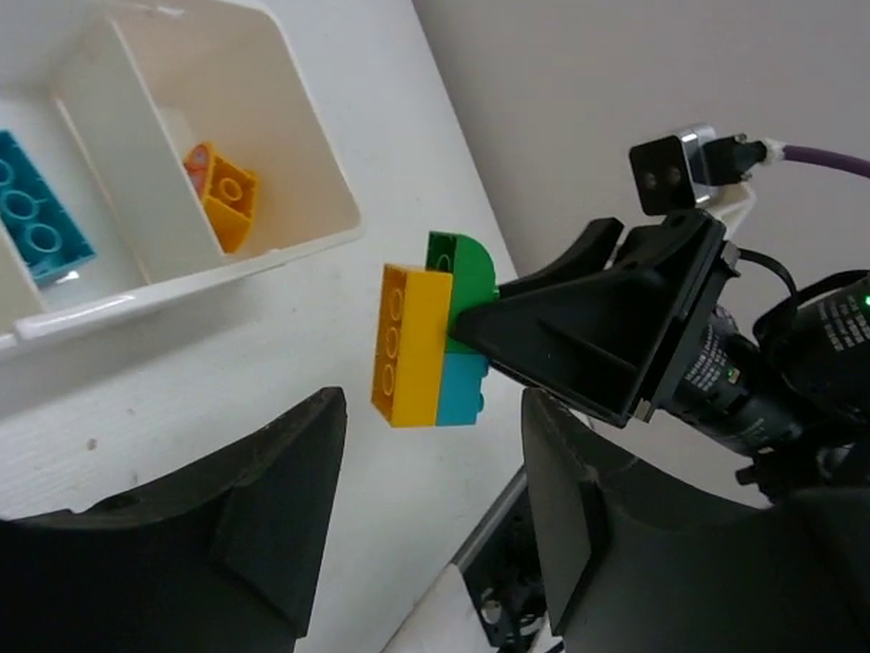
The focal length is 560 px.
which way does the white tray at pixel x=122, y=75 need to move to get to the yellow brick at pixel x=417, y=293? left or right? Right
Which way must the green lego at pixel x=457, y=254 move to reach the white tray at pixel x=122, y=75, left or right? Left
Which direction on screen, down or up, brings the green lego at pixel x=457, y=254 to the white tray at pixel x=122, y=75? Up
For reaching the white tray at pixel x=122, y=75, does the yellow brick at pixel x=417, y=293 go up or down in the picture? Up
